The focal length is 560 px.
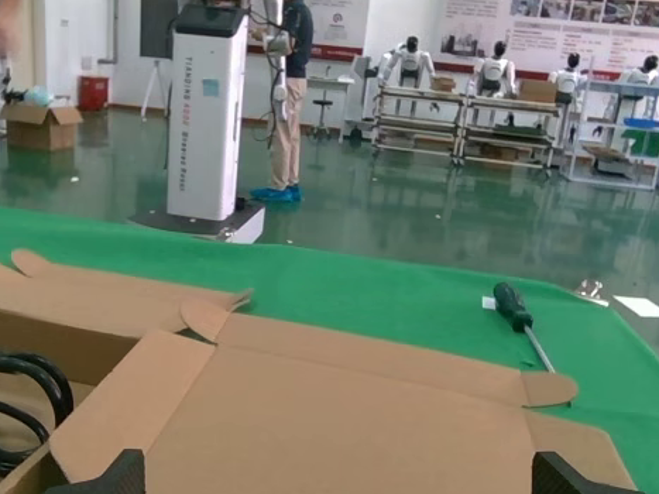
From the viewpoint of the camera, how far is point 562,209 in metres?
4.54

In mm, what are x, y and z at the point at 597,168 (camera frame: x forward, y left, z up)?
(5612, -2654, 781)

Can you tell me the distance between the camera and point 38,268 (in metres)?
0.64

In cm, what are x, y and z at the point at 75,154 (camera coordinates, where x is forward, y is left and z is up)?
(461.2, 219.0, 79.6)

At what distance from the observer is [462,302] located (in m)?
0.70

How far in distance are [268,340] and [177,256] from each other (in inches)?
13.56

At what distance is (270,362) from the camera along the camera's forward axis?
0.41m

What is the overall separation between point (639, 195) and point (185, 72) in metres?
4.68

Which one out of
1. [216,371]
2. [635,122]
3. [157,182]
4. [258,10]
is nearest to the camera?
[216,371]

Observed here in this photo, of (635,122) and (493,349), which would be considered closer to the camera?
(493,349)

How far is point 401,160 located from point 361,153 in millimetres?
426

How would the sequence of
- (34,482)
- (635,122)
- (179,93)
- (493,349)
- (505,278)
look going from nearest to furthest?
(34,482), (493,349), (505,278), (179,93), (635,122)

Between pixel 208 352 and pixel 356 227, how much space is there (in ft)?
10.30

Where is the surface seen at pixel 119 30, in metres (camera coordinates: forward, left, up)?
(6.216, 2.448, 2.522)

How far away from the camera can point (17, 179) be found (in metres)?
3.71

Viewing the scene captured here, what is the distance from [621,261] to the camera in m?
3.48

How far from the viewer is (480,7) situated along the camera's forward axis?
581.0 cm

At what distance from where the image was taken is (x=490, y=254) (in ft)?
10.90

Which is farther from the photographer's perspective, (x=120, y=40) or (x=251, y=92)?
(x=120, y=40)

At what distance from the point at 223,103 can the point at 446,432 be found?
2259mm

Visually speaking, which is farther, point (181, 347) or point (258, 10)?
point (258, 10)

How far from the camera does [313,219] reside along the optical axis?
3595 mm

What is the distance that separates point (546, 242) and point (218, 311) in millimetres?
3553
